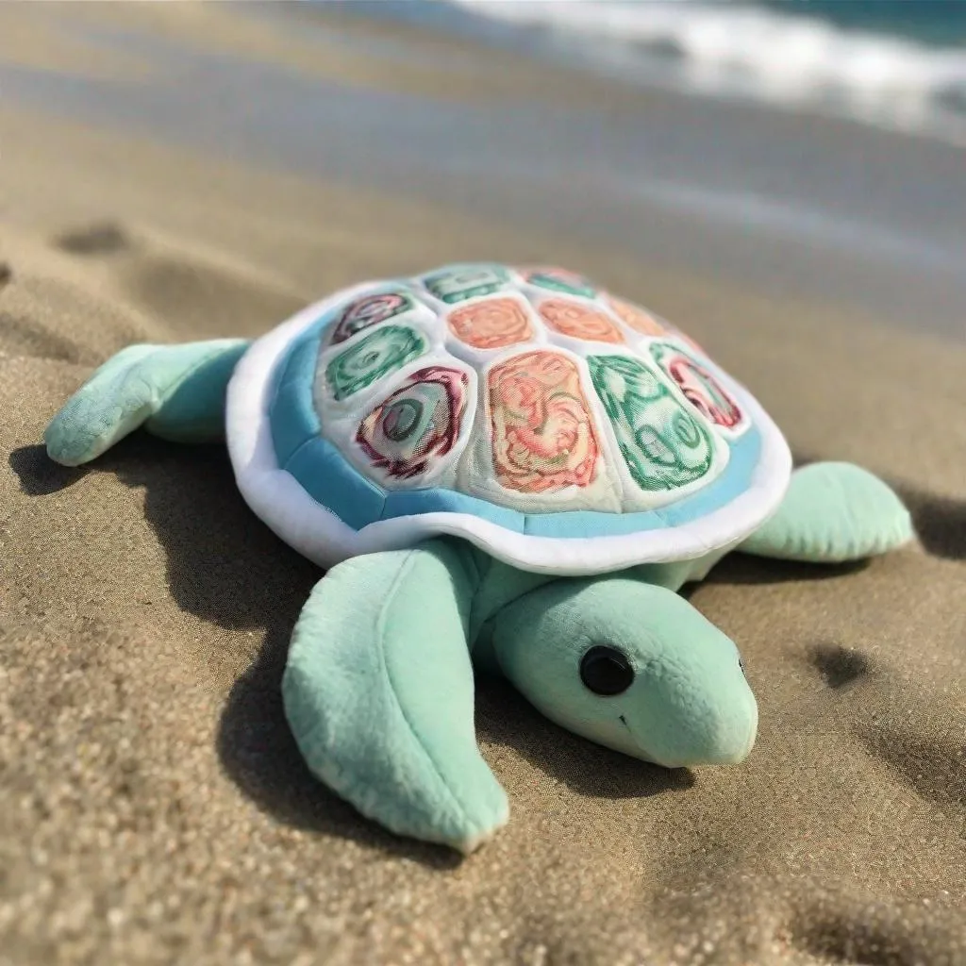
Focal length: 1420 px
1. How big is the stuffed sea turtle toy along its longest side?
about 38 cm
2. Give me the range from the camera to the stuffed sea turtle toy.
about 60 cm
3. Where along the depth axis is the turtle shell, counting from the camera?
about 62 cm
